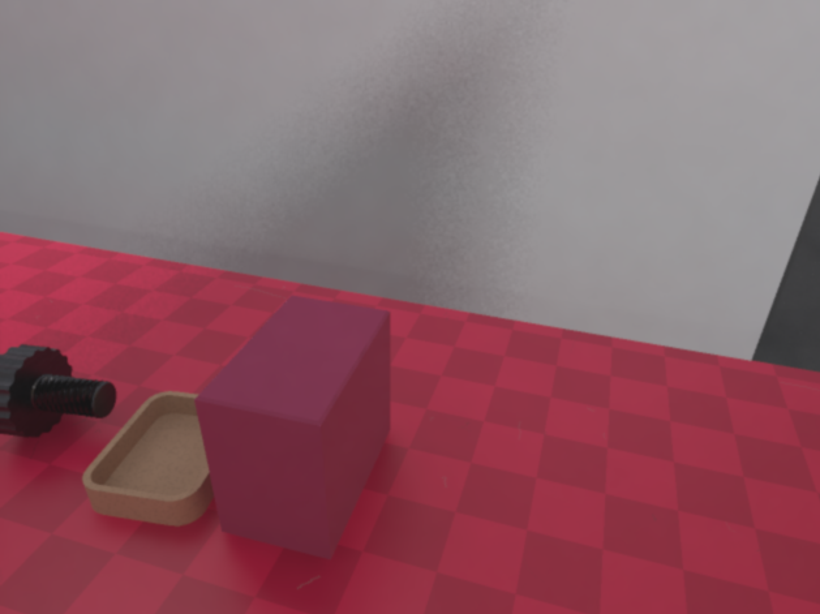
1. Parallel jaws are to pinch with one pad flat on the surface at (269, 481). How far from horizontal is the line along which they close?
Around 0°
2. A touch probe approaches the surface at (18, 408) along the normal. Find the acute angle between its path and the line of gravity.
Around 90°
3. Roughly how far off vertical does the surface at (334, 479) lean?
Around 0°
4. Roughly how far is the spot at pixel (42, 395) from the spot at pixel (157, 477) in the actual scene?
Around 8 centimeters
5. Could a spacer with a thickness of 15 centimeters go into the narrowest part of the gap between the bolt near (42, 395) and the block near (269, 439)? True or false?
False
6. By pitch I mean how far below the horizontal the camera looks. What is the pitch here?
Around 30°
